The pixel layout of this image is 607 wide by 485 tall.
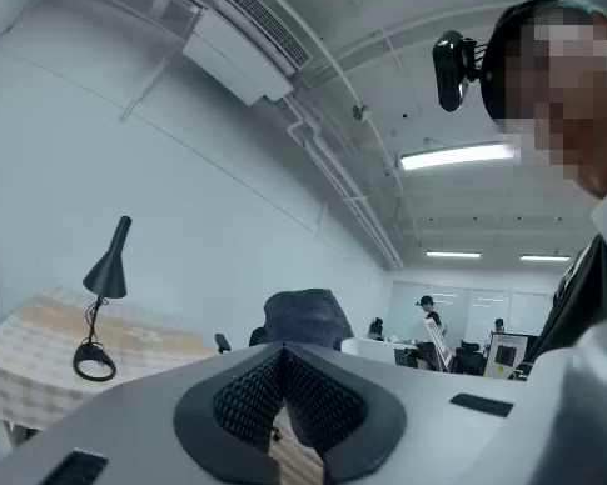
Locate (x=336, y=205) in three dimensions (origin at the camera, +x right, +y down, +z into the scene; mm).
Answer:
(577, -651, 3313)

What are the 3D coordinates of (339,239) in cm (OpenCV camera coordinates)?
(65.1, -5.7, 338.5)

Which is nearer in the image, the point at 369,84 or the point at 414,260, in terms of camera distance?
the point at 369,84

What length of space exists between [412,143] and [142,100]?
334.2 cm

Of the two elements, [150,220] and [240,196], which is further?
[240,196]

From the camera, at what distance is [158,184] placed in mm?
1229

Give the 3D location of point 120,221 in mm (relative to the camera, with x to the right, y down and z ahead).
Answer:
(-628, -80, 484)

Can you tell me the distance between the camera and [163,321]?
1.021m

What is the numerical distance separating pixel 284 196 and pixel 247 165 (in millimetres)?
624

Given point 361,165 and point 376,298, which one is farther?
point 376,298

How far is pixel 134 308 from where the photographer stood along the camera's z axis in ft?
3.333

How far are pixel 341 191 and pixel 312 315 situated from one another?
8.859ft

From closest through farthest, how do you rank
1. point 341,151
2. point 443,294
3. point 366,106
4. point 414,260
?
point 366,106
point 341,151
point 443,294
point 414,260

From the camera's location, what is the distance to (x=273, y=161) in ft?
7.240

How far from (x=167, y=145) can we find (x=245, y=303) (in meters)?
1.677

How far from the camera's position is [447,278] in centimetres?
436.7

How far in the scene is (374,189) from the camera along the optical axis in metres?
3.050

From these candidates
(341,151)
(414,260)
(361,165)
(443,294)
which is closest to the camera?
(341,151)

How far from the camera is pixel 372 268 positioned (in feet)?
15.299

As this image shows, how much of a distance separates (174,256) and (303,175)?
199.6 cm

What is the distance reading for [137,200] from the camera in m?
1.105

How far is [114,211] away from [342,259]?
3258 mm

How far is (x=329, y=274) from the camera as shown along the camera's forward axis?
3110mm
